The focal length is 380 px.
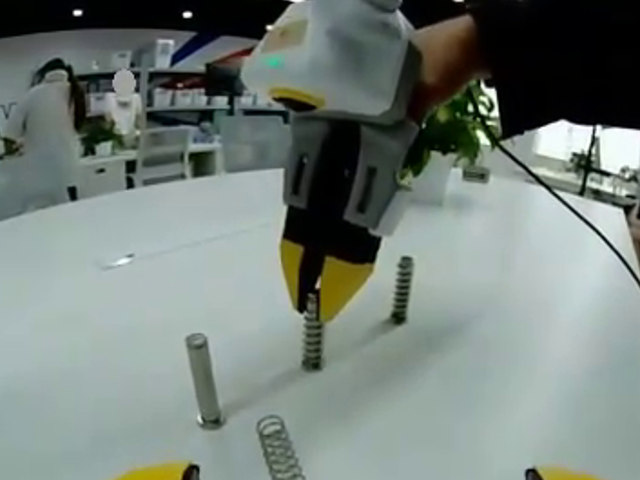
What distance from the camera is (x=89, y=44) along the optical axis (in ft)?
13.556

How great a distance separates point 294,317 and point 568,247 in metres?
0.572

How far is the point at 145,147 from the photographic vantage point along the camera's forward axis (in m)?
2.725

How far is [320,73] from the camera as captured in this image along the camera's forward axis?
160mm

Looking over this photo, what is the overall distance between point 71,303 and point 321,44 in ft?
1.157

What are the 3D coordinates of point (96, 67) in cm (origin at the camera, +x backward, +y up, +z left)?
(-428.0, 246.5, 313.0)

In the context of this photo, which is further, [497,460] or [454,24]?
[454,24]

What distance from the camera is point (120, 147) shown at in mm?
3086

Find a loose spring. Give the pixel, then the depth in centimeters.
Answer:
(281, 457), 17.7 centimeters

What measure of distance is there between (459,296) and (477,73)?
244 millimetres

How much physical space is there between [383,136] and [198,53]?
6.151 m

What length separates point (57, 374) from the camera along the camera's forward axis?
230 millimetres

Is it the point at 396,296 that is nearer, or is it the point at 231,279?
the point at 396,296

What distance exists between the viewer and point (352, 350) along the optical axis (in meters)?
0.284

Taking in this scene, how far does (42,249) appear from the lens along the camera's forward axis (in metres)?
0.516

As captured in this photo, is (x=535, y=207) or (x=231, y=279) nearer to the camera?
(x=231, y=279)

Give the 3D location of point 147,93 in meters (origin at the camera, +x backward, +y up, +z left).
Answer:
(-4.734, 2.105, 2.443)

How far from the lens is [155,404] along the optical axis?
0.212 meters
